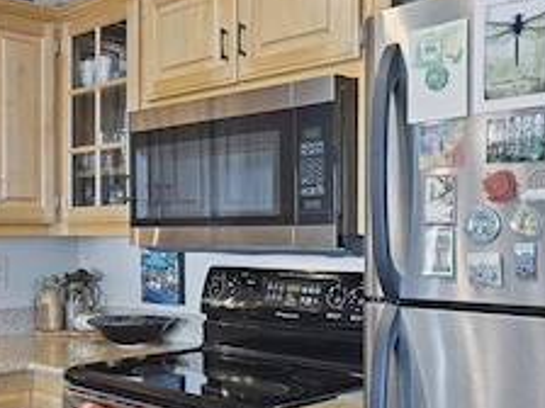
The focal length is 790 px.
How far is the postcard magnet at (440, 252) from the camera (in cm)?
127.3
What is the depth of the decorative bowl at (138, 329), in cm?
280.5
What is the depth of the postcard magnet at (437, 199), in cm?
127.6
